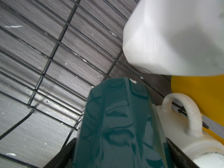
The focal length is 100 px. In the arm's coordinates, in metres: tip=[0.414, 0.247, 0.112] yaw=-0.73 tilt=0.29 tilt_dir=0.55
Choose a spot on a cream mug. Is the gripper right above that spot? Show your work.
Cream mug: pixel (190, 119)
Spot straight below the gripper: (115, 105)
Offset right in the image ≈ 0.075 m
Offset up in the image ≈ 0.017 m, ignoring height (the point only appears below the landing spot because of the viewpoint)
Image right, in the arm's axes = (cos(yaw), sin(yaw)) = (cos(-0.73), sin(-0.73)) = (0.745, -0.667)
Image up, in the arm's axes = (-sin(yaw), cos(yaw)) = (0.667, 0.745)
Move = offset right × image right + offset up × image up = 0.075 × (0.745, -0.667) + 0.017 × (0.667, 0.745) = (0.067, -0.037) m
New position = tip + move = (0.414, 0.247) + (0.067, -0.037) = (0.481, 0.210) m
Distance to move = √(0.067² + (-0.037)²) = 0.077 m
Lined up (within 0.02 m)? 0.077 ≥ 0.02, so no
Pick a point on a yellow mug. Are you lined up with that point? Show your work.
Yellow mug: pixel (220, 104)
Spot straight below the gripper: (115, 105)
Offset right in the image ≈ 0.095 m
Offset up in the image ≈ 0.035 m
Image right, in the arm's axes = (cos(yaw), sin(yaw)) = (cos(-0.73), sin(-0.73)) = (0.745, -0.667)
Image up, in the arm's axes = (-sin(yaw), cos(yaw)) = (0.667, 0.745)
Move = offset right × image right + offset up × image up = 0.095 × (0.745, -0.667) + 0.035 × (0.667, 0.745) = (0.094, -0.037) m
New position = tip + move = (0.414, 0.247) + (0.094, -0.037) = (0.508, 0.210) m
Distance to move = √(0.094² + (-0.037)²) = 0.101 m
Lined up (within 0.02 m)? 0.101 ≥ 0.02, so no
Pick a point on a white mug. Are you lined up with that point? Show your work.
White mug: pixel (183, 37)
Spot straight below the gripper: (115, 105)
Offset right in the image ≈ 0.031 m
Offset up in the image ≈ 0.082 m
Image right, in the arm's axes = (cos(yaw), sin(yaw)) = (cos(-0.73), sin(-0.73)) = (0.745, -0.667)
Image up, in the arm's axes = (-sin(yaw), cos(yaw)) = (0.667, 0.745)
Move = offset right × image right + offset up × image up = 0.031 × (0.745, -0.667) + 0.082 × (0.667, 0.745) = (0.078, 0.040) m
New position = tip + move = (0.414, 0.247) + (0.078, 0.040) = (0.492, 0.287) m
Distance to move = √(0.078² + 0.040²) = 0.088 m
Lined up (within 0.02 m)? 0.088 ≥ 0.02, so no
